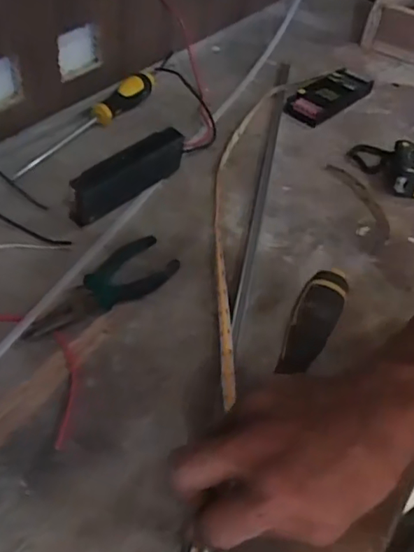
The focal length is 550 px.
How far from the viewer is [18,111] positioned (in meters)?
0.636

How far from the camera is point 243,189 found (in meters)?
0.615

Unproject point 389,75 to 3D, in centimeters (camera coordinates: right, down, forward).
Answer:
(28.0, -30.8, 83.8)

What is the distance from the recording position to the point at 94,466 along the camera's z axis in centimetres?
39.4

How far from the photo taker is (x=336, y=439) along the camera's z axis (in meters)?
0.302

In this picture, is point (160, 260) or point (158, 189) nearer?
point (160, 260)

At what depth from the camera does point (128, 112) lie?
2.213 feet

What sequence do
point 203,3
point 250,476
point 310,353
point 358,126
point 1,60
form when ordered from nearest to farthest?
point 250,476
point 310,353
point 1,60
point 358,126
point 203,3

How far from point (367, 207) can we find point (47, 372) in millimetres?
386

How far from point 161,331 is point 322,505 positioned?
218 mm

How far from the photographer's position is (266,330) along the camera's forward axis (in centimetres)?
48.6

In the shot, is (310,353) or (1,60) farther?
(1,60)

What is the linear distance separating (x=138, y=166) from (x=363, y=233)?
0.805 ft

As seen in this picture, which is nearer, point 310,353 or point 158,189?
point 310,353

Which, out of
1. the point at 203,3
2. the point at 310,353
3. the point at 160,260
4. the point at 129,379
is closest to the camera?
the point at 310,353

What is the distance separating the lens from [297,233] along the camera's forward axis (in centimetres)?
57.3

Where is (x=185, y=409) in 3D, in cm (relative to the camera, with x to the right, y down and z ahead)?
(-1.6, 10.1, 42.4)

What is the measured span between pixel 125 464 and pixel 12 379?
11.0 cm

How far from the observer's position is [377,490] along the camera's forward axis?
1.011ft

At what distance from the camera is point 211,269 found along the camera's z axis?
0.530 m

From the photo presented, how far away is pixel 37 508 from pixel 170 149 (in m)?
0.364

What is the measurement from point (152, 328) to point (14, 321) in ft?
0.387

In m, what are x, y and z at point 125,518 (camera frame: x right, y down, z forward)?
(-0.054, 0.160, 0.373)
